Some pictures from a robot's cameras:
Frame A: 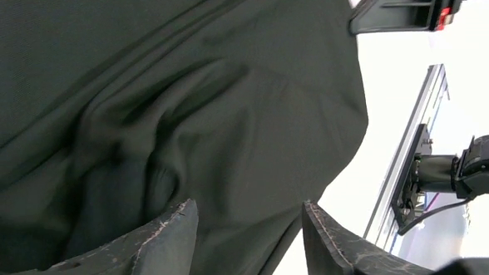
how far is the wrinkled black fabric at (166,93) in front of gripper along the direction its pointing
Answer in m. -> 0.061 m.
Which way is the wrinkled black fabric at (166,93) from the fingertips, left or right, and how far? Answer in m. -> Left 0.045 m.
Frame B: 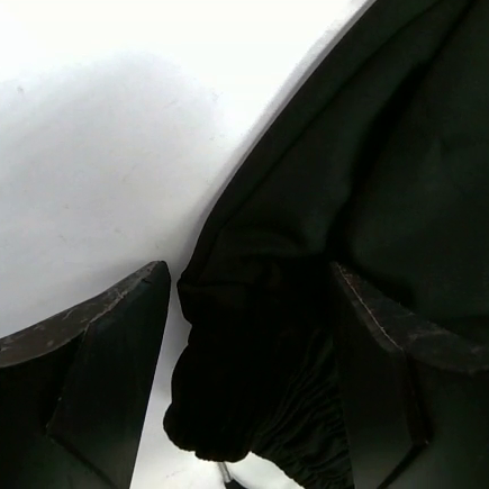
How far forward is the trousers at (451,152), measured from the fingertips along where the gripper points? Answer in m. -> 0.026 m.
